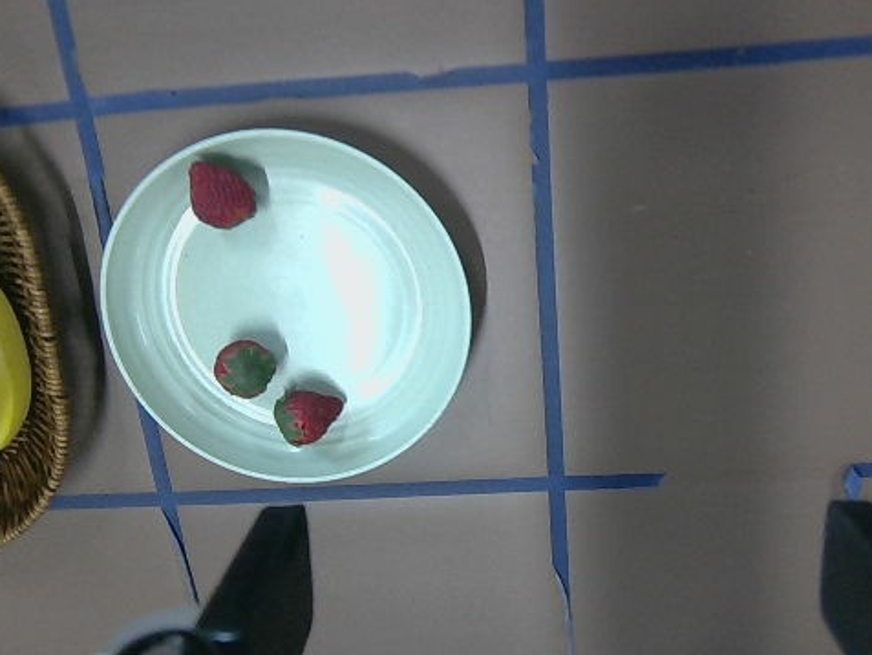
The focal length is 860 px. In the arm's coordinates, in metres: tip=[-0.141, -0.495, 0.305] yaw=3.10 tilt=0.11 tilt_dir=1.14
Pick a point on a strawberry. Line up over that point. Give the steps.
Strawberry: pixel (222, 196)
Going straight down, the gripper lands at: (559, 216)
Gap right in the image ≈ -0.168 m
Gap up in the image ≈ 0.018 m
Image right, in the arm's axes = (cos(yaw), sin(yaw)) = (cos(3.10), sin(3.10)) = (-0.999, 0.042)
Image up, in the arm's axes = (-sin(yaw), cos(yaw)) = (-0.042, -0.999)
Move = gap right * image right + gap up * image up = -0.168 * (-0.999, 0.042) + 0.018 * (-0.042, -0.999) = (0.167, -0.025) m
Target = tip + move = (-0.141, -0.495) + (0.167, -0.025) = (0.026, -0.520) m
Distance to move = sqrt(0.167^2 + (-0.025)^2) = 0.169 m
Lined up before the move (within 0.02 m)? 0.169 >= 0.02, so no
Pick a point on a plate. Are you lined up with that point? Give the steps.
Plate: pixel (344, 279)
Going straight down, the gripper lands at: (559, 216)
Gap right in the image ≈ -0.117 m
Gap up in the image ≈ -0.032 m
Image right, in the arm's axes = (cos(yaw), sin(yaw)) = (cos(3.10), sin(3.10)) = (-0.999, 0.042)
Image up, in the arm's axes = (-sin(yaw), cos(yaw)) = (-0.042, -0.999)
Move = gap right * image right + gap up * image up = -0.117 * (-0.999, 0.042) + (-0.032) * (-0.042, -0.999) = (0.118, 0.027) m
Target = tip + move = (-0.141, -0.495) + (0.118, 0.027) = (-0.023, -0.468) m
Distance to move = sqrt(0.118^2 + 0.027^2) = 0.121 m
Lined up (within 0.02 m)? 0.121 >= 0.02, so no
